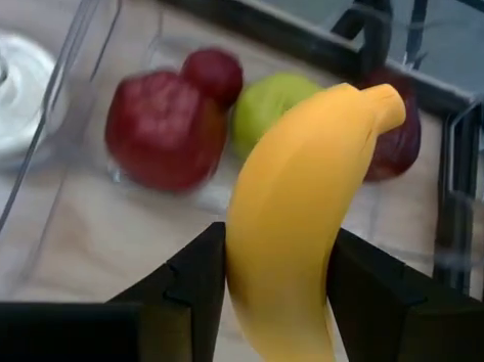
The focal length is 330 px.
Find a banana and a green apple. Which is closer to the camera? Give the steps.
Banana: at (305, 168), depth ≈ 8.0 cm
Green apple: at (268, 97), depth ≈ 21.8 cm
Compare the depths: 8.0 < 21.8
Answer: banana
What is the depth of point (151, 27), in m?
0.285
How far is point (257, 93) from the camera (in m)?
0.221
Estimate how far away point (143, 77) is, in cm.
18.3
